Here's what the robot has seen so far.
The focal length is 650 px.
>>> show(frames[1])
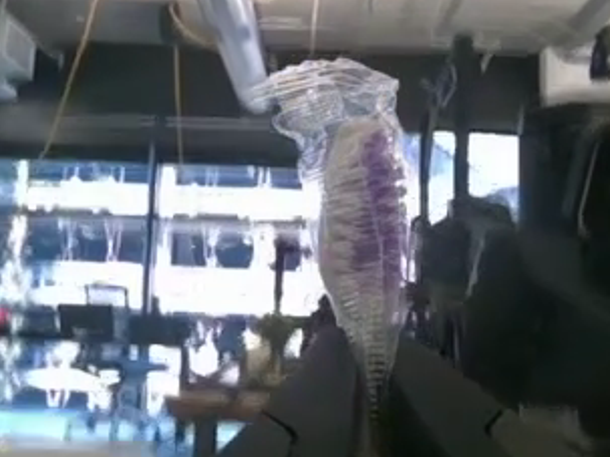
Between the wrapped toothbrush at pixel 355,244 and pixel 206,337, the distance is 4.14 m.
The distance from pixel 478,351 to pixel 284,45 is 4.79 m.
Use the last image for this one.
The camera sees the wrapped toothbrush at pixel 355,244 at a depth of 0.10 m.
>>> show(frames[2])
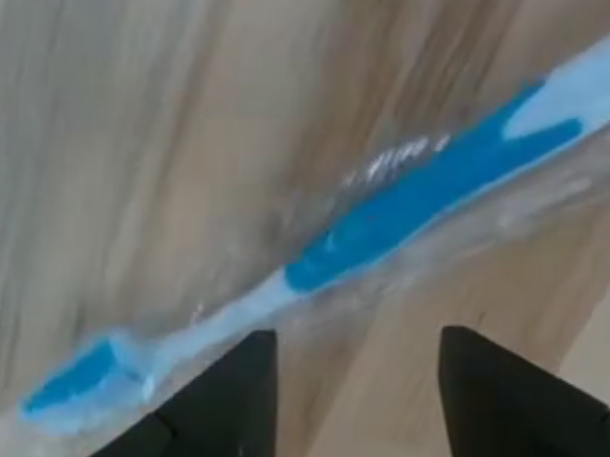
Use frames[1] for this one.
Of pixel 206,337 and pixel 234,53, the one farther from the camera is pixel 206,337.
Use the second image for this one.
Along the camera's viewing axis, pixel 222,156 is 0.12 m out.
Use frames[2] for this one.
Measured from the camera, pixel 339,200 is 0.13 m away.
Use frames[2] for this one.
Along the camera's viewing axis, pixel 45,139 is 0.12 m out.
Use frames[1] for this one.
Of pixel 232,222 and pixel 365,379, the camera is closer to pixel 365,379.
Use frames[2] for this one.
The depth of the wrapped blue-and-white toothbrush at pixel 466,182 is 0.12 m.
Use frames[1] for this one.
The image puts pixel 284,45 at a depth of 4.80 m.
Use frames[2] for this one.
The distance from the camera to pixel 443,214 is 0.13 m.
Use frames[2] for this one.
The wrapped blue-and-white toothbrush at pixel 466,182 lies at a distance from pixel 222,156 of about 0.05 m.
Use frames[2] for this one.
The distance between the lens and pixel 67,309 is 0.14 m.
